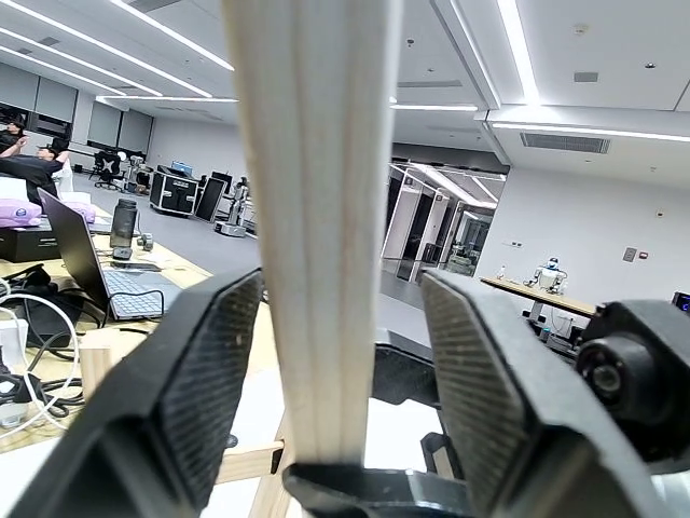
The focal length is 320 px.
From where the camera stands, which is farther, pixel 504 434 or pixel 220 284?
pixel 220 284

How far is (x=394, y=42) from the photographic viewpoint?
4.3 cm

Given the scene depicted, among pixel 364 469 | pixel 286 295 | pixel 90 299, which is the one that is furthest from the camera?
pixel 90 299

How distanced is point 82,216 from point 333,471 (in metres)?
0.784

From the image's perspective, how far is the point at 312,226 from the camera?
5.4 centimetres

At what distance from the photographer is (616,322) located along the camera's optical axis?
0.318 feet

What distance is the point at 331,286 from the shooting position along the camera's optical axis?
0.062 metres

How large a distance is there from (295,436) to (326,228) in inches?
2.53

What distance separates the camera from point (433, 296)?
0.089 metres

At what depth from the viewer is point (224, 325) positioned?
7.0 centimetres

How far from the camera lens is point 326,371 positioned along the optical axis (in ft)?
0.251

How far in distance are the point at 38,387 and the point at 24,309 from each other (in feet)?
1.013

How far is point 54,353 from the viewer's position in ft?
1.835

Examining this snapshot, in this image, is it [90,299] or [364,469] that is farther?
[90,299]

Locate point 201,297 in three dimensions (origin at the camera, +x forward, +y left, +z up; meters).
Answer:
(0.073, 0.032, -0.007)

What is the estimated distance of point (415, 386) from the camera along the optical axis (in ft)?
0.515

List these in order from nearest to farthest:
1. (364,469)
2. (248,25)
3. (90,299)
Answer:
(248,25) < (364,469) < (90,299)

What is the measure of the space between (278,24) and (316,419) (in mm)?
84

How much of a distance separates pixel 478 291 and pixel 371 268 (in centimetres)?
2.9

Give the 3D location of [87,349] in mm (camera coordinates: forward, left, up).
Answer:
(213, 165, -53)

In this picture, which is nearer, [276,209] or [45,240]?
[276,209]

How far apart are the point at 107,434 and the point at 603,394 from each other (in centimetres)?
12.1

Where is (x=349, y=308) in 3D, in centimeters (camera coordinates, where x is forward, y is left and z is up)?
(6.6, -0.1, -0.8)
